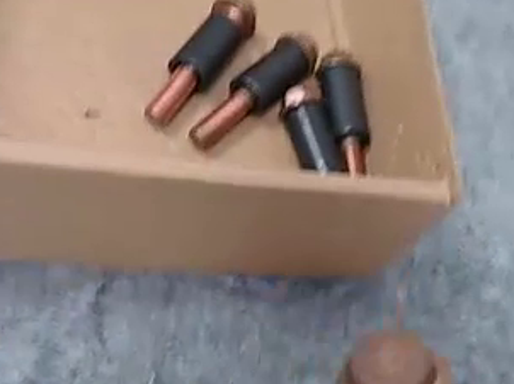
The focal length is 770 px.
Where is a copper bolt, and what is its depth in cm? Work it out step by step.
Position in the image: (237, 106)
Edge pixels: (194, 145), (251, 93)
Apparent size = √((251 - 194)² + (145 - 93)²) = 77 px
Physical size ≈ 3.2 cm
Depth = focal length · physical size / apparent size = 770 · 3.2 / 77 = 32.0 cm
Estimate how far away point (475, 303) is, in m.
0.324
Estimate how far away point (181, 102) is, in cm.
31.7
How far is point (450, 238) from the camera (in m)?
0.337
